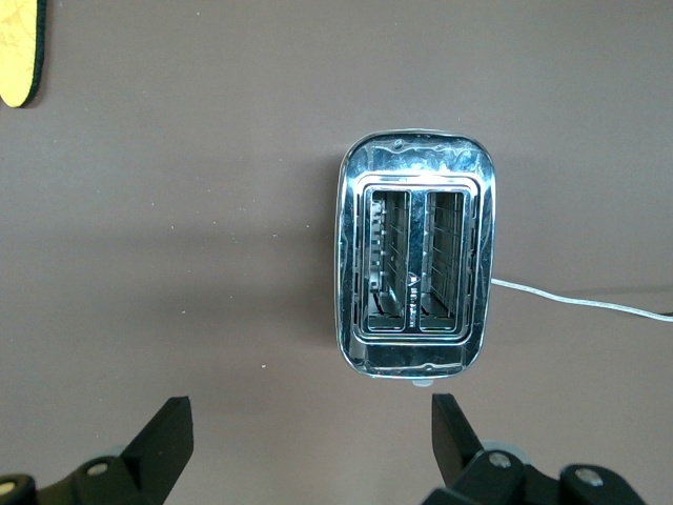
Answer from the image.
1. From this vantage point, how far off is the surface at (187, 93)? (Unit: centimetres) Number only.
54.5
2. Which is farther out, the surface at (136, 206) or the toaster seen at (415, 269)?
surface at (136, 206)
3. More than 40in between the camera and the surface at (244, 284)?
nope
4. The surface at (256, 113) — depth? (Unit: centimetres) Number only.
54.9
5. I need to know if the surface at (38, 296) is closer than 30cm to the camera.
nope
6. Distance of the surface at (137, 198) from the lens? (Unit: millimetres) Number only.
562
